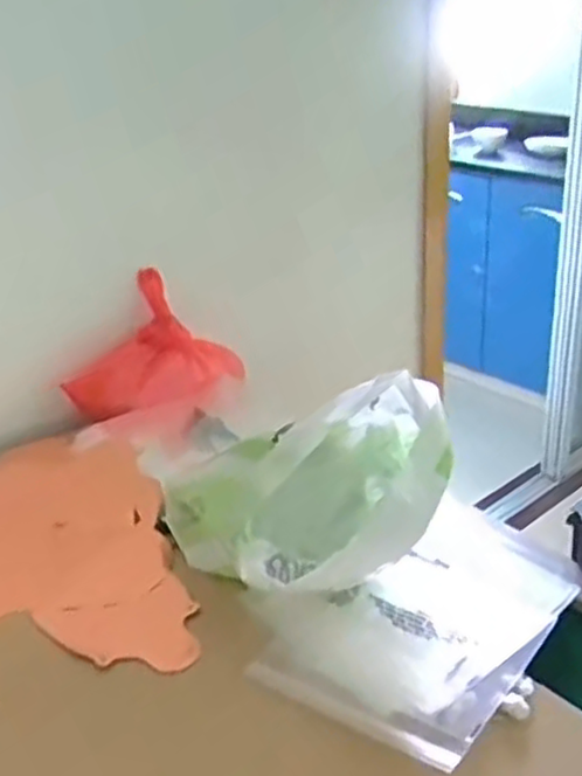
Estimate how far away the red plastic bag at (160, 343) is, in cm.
109.8
